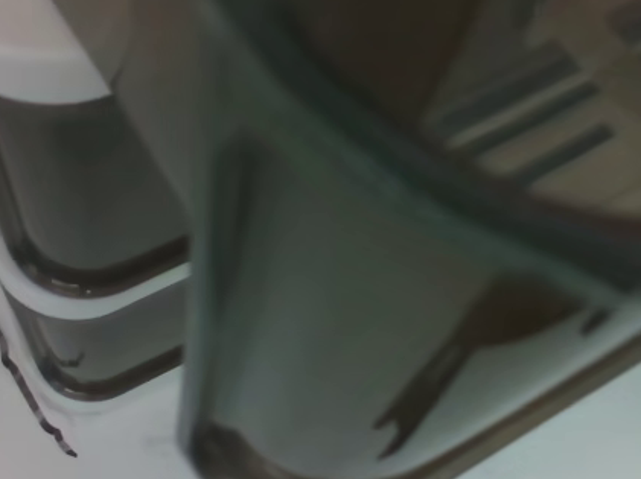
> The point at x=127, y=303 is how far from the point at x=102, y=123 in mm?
roughly 71 millimetres
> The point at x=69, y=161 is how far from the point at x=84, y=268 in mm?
roughly 46 millimetres
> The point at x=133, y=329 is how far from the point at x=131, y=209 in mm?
roughly 70 millimetres
